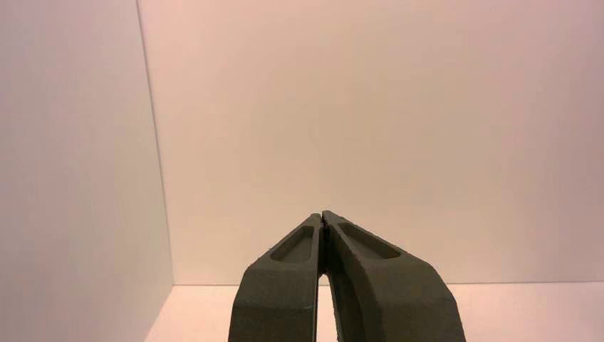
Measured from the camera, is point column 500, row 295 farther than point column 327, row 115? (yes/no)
Yes
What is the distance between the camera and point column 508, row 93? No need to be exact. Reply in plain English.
Around 0.56m.
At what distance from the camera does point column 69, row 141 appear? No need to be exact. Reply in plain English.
Depth: 0.37m.
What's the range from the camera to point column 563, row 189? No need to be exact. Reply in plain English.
The depth is 0.63m.
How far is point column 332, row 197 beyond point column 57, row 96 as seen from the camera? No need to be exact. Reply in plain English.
Point column 332, row 197 is farther by 0.27m.
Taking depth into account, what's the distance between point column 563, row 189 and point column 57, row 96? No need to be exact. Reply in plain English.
Close to 0.88m.
